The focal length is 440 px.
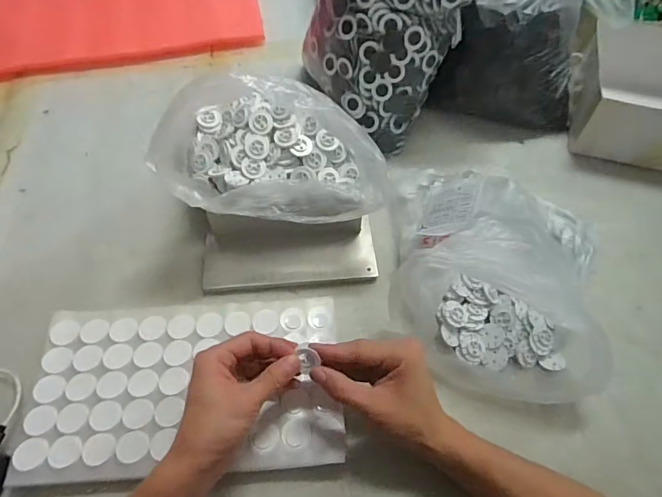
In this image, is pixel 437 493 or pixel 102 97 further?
pixel 102 97

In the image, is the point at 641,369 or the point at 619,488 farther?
the point at 641,369

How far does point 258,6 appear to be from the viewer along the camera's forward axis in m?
0.84

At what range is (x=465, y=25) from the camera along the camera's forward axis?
1.926 feet

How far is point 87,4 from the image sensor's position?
2.644 feet

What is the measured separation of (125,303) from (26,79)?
47.6 cm

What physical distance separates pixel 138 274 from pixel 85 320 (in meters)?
0.08

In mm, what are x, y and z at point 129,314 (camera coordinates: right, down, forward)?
(-209, 70, 464)

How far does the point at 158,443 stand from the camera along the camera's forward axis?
390 millimetres

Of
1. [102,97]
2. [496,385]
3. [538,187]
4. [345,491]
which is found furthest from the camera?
[102,97]

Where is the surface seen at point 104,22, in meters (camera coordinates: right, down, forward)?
(-0.383, -0.381, 0.777)

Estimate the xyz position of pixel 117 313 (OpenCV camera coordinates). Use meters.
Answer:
(-0.223, 0.068, 0.466)

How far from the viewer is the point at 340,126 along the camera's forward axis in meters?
0.43

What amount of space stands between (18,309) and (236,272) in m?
0.23

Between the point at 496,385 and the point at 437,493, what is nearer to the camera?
the point at 437,493

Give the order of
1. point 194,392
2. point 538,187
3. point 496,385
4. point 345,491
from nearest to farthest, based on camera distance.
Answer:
point 194,392, point 345,491, point 496,385, point 538,187

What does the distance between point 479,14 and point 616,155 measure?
275mm

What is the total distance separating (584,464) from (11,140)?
2.632ft

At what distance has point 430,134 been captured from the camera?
0.64 m

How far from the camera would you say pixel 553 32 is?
572 mm

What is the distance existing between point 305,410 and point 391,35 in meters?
0.44

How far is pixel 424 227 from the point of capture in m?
0.51

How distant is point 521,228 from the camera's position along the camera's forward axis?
41.5 centimetres
